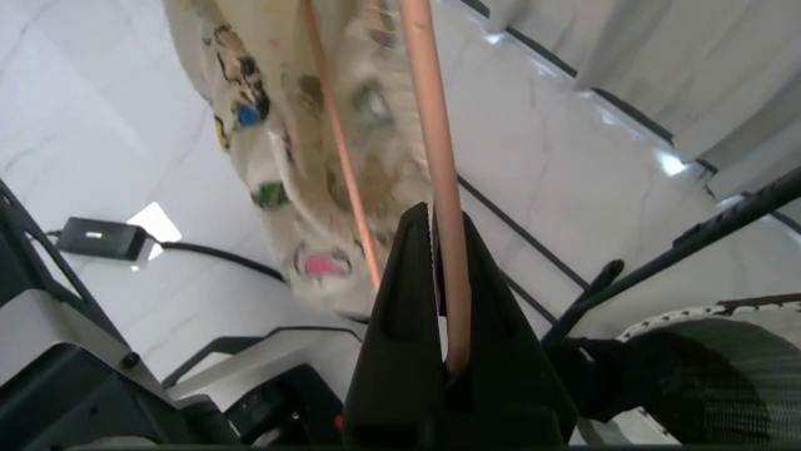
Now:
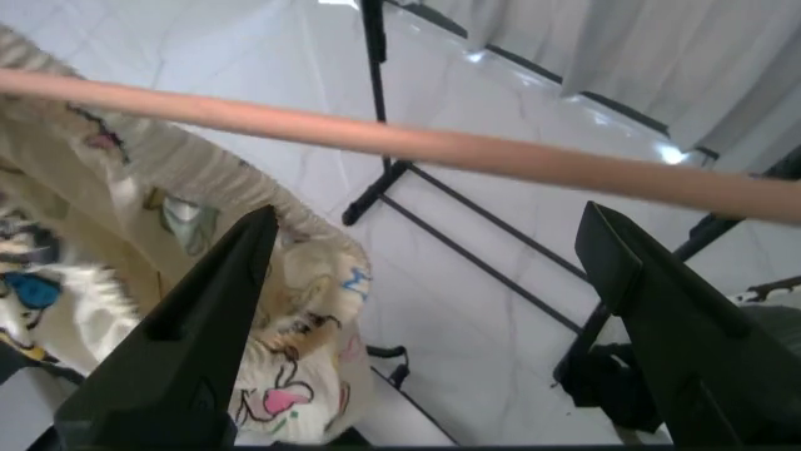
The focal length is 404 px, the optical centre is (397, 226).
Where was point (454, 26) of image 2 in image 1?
[477, 3]
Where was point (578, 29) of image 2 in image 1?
[601, 24]
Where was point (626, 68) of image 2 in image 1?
[642, 71]
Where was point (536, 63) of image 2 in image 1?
[554, 53]
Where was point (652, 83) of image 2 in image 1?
[665, 90]
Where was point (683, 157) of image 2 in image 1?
[683, 167]
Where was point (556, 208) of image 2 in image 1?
[554, 202]
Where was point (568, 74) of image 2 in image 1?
[584, 69]
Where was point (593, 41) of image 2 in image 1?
[614, 39]
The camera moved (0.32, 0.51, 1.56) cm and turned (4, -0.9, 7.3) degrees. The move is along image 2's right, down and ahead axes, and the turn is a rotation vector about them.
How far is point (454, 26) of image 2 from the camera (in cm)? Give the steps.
Same point in image 1: (477, 3)
Lens distortion: small
With the camera's turn undone = (477, 3) rotated by (-4, 0.9, -7.3) degrees = (454, 30)
Parallax in y = 30 - 26 = 4 px, too small to triangulate
Estimated depth: about 156.4 cm
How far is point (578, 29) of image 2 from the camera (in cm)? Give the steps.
Same point in image 1: (601, 24)
Lens distortion: small
With the camera's turn undone = (601, 24) rotated by (-4, 0.9, -7.3) degrees = (577, 33)
Parallax in y = 33 - 29 = 4 px, too small to triangulate
Estimated depth: about 124.9 cm
